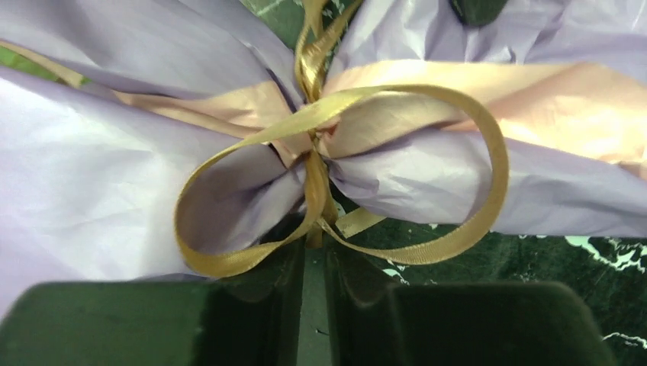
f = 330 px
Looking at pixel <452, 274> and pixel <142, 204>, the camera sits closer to pixel <142, 204>.
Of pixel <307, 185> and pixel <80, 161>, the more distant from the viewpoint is pixel <307, 185>.
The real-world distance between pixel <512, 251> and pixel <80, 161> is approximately 167 mm.
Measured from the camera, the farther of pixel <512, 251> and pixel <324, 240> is pixel <512, 251>.
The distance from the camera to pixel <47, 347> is 30 mm.
